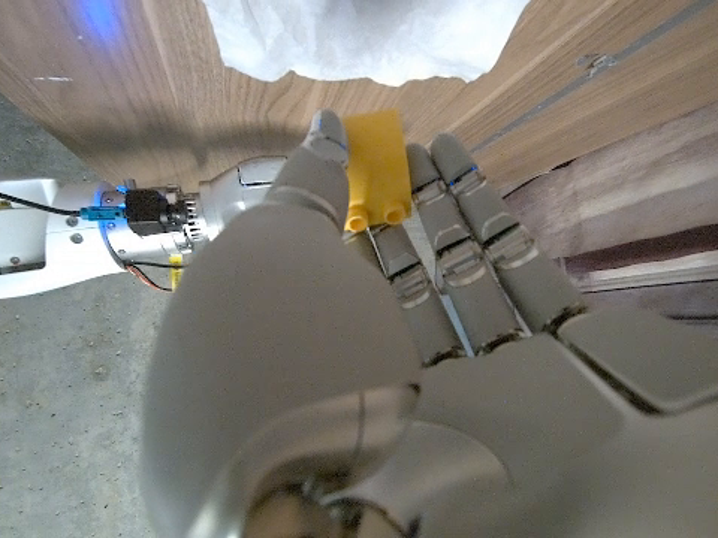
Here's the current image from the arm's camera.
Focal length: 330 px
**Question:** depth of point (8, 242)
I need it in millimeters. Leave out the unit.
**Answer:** 288

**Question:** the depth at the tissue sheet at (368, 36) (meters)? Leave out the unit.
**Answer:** 0.23

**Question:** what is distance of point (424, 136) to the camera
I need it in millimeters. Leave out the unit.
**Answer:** 412

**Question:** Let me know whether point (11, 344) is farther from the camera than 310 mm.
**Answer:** yes

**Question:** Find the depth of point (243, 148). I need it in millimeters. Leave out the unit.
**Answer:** 390

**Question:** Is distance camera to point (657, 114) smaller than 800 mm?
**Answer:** yes

